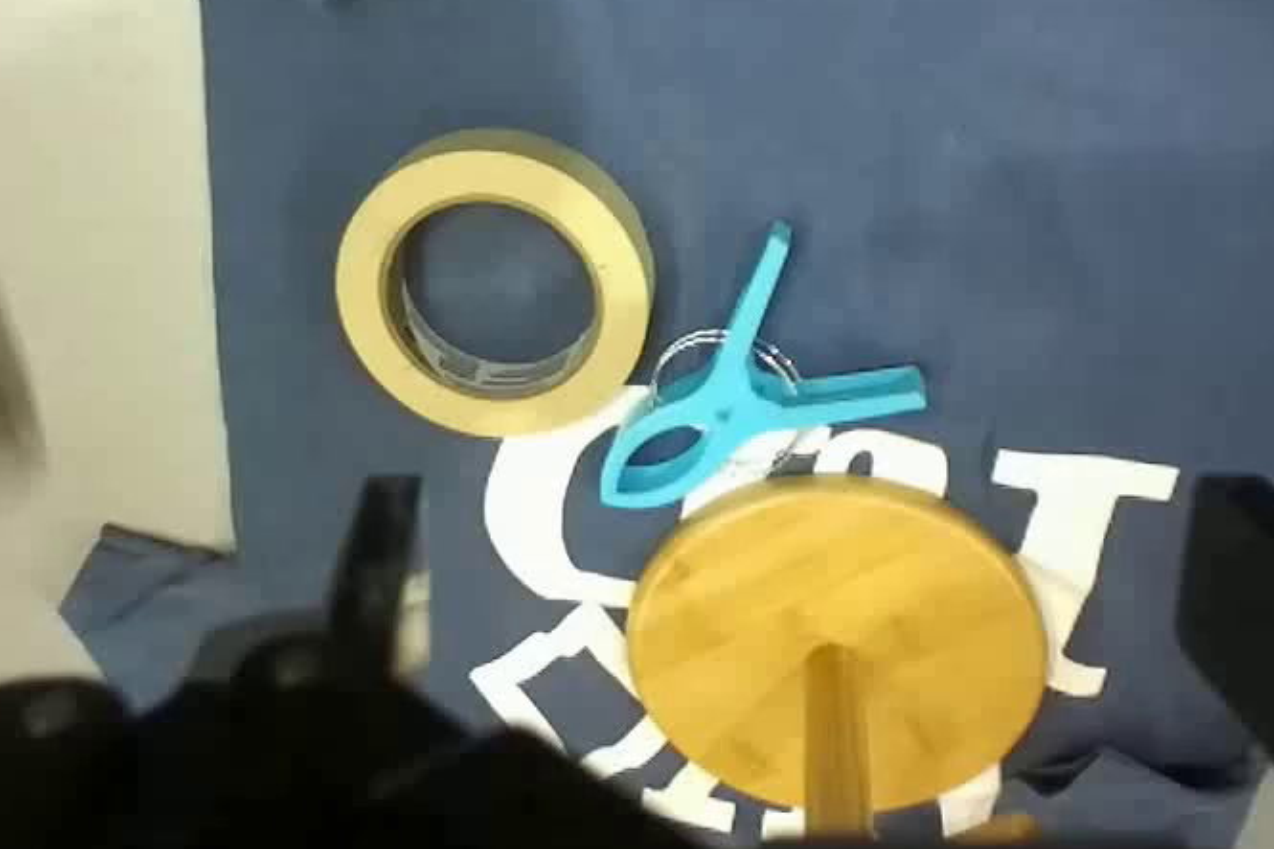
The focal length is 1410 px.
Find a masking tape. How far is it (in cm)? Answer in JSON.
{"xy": [508, 169], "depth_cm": 47.8}
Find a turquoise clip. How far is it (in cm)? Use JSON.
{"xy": [728, 403], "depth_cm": 50.1}
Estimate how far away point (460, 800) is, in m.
0.092
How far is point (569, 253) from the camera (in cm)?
51.0
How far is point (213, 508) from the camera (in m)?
0.605
